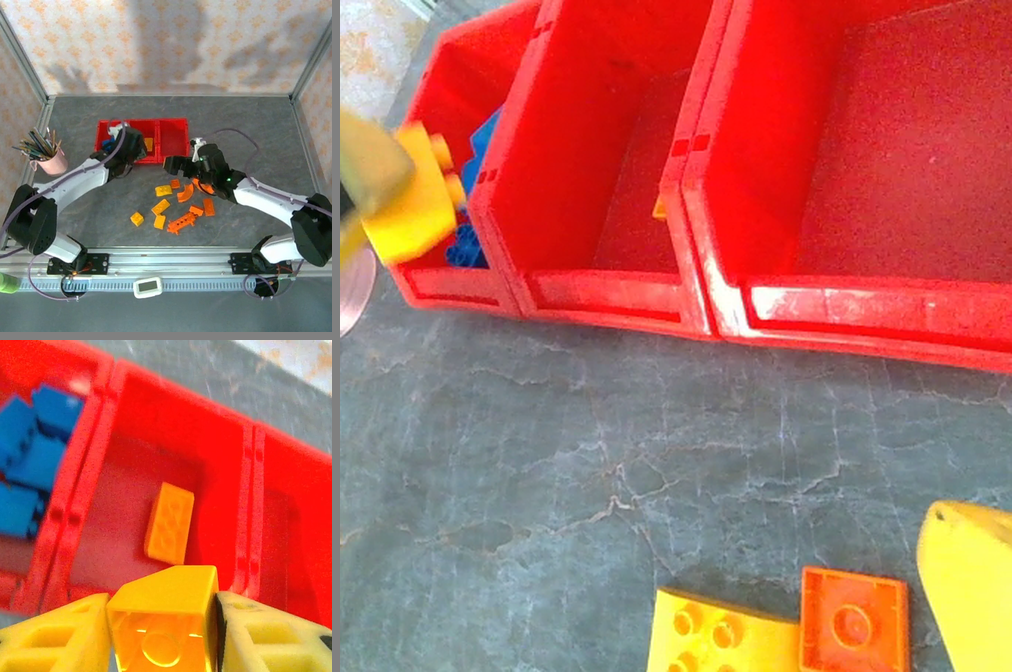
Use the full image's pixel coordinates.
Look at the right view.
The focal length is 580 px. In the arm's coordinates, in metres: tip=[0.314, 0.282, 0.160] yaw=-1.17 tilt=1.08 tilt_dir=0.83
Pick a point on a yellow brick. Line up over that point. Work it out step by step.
Yellow brick: pixel (725, 635)
Where the gripper would land: (877, 570)
Error right in the image ≈ -0.052 m
Error up in the image ≈ -0.019 m
Image right, in the arm's axes = (cos(yaw), sin(yaw)) = (cos(-1.17), sin(-1.17)) = (0.390, -0.921)
Image up, in the arm's axes = (-sin(yaw), cos(yaw)) = (0.921, 0.390)
Move = error right × image right + error up × image up = -0.052 × (0.390, -0.921) + (-0.019) × (0.921, 0.390) = (-0.038, 0.040) m
New position = tip + move = (0.314, 0.282) + (-0.038, 0.040) = (0.276, 0.322) m
Length of the move = √((-0.038)² + 0.040²) = 0.055 m
Lined up to begin with (within 0.02 m)? 0.055 ≥ 0.02, so no
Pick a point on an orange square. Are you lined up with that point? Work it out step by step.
Orange square: pixel (854, 620)
Where the gripper would land: (877, 570)
Error right in the image ≈ -0.011 m
Error up in the image ≈ -0.015 m
Image right, in the arm's axes = (cos(yaw), sin(yaw)) = (cos(-1.17), sin(-1.17)) = (0.390, -0.921)
Image up, in the arm's axes = (-sin(yaw), cos(yaw)) = (0.921, 0.390)
Move = error right × image right + error up × image up = -0.011 × (0.390, -0.921) + (-0.015) × (0.921, 0.390) = (-0.018, 0.004) m
New position = tip + move = (0.314, 0.282) + (-0.018, 0.004) = (0.296, 0.286) m
Length of the move = √((-0.018)² + 0.004²) = 0.018 m
Lined up (within 0.02 m)? 0.018 < 0.02, so yes
